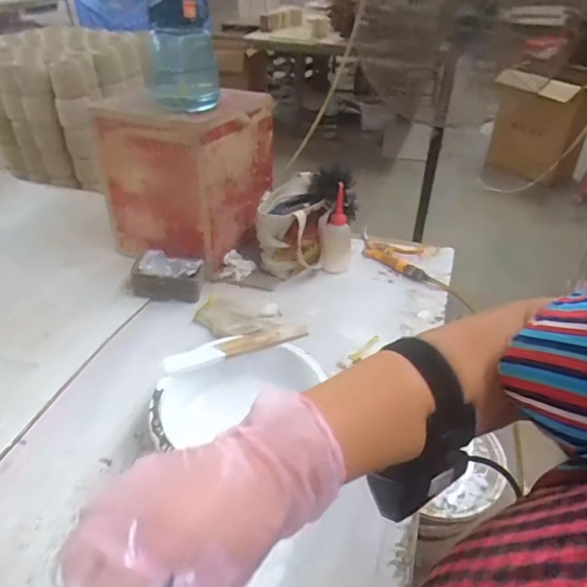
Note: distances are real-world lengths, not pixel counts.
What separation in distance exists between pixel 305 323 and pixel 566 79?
2.312 m

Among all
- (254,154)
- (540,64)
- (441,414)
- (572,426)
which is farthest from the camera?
(540,64)

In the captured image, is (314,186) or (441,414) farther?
(314,186)

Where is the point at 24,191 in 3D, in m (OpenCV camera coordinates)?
(-0.667, -0.253, 1.194)

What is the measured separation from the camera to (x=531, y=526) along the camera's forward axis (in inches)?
8.33

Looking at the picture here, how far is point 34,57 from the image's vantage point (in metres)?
2.131

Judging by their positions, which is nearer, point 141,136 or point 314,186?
point 141,136

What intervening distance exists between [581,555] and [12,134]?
269.2 cm

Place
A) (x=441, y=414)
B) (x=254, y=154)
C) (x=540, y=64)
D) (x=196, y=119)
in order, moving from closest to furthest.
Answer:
(x=441, y=414) → (x=196, y=119) → (x=254, y=154) → (x=540, y=64)

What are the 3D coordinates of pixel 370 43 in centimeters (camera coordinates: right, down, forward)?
(41.6, -135.4, 260.8)

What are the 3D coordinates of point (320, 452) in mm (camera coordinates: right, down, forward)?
(14, 82, 248)

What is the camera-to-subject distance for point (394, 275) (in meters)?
0.988

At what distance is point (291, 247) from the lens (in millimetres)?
942

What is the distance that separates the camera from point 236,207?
962 mm

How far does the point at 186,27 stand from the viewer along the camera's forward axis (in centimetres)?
79.4

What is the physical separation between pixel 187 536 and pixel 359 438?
122mm

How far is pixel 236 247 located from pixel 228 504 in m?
0.787

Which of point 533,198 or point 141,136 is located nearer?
point 141,136

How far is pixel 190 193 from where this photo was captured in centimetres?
85.3

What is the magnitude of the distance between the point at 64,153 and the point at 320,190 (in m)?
1.732

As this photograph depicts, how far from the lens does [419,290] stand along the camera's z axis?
93.6 centimetres

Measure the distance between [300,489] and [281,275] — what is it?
2.444 ft

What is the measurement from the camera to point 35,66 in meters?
2.135
